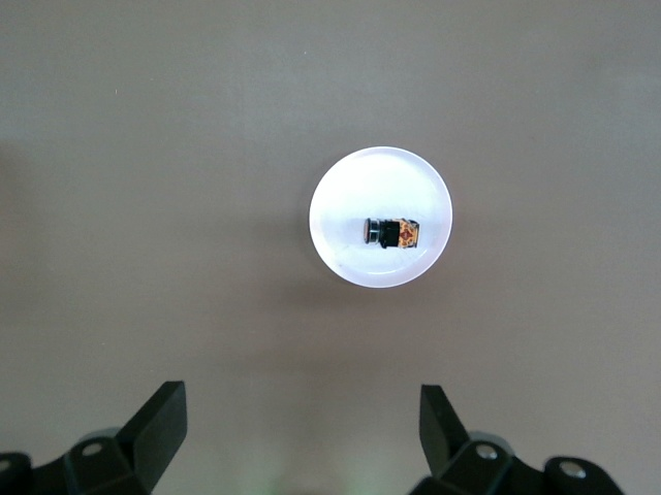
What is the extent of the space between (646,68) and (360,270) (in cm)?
43.5

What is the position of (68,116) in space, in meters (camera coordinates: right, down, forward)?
(-0.335, -0.169, 0.502)

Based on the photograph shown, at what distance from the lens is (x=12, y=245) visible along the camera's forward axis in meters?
0.542

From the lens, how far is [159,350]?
58.1 cm

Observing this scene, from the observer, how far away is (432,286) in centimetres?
55.9

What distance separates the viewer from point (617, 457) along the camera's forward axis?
2.044ft

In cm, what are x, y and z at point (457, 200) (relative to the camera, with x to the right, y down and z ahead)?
(16.4, -6.5, 53.0)

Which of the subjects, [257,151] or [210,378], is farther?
[210,378]

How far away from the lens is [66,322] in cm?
57.0

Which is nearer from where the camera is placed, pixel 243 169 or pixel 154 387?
pixel 243 169

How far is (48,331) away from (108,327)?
90mm

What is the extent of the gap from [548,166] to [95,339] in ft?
2.214

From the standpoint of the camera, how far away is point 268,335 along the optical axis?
0.576 metres

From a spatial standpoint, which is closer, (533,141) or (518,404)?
(533,141)

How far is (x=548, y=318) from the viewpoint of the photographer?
1.870 ft

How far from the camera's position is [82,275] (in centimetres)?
55.3

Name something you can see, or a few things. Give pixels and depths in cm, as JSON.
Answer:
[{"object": "plate", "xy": [346, 232], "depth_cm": 53.8}, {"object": "switch", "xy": [392, 232], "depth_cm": 51.1}]

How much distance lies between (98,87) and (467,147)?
1.548ft
